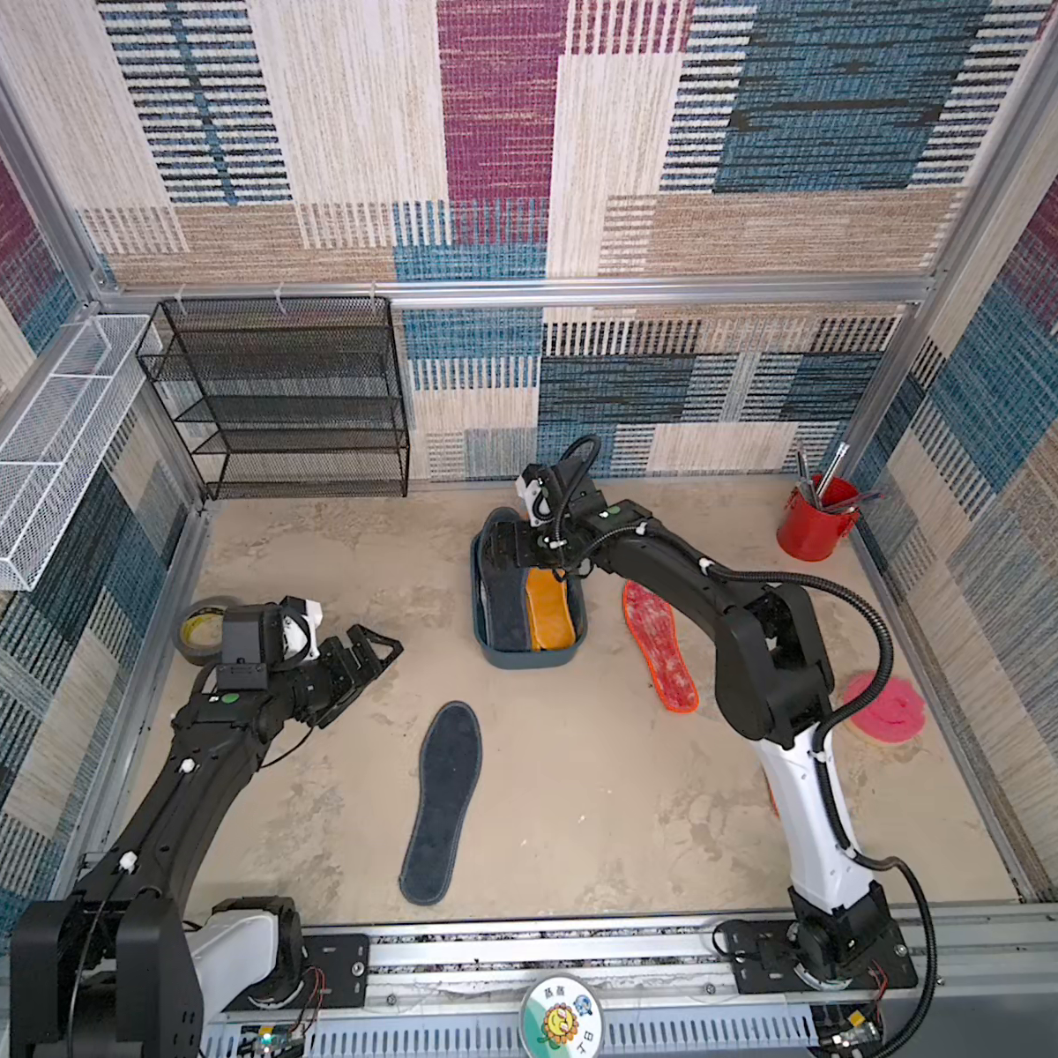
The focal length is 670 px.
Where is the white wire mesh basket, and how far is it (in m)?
(11, 521), 0.730 m
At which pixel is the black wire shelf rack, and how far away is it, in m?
(267, 391), 1.105 m
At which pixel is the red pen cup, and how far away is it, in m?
(815, 518), 1.050 m
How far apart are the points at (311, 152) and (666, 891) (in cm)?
99.4
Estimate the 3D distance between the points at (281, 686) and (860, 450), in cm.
105.3
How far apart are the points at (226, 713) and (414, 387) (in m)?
0.670
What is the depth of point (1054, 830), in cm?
80.5
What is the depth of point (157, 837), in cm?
47.1
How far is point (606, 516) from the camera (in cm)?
76.8
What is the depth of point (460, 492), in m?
1.248
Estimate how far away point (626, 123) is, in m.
0.804
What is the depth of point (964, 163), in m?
0.853
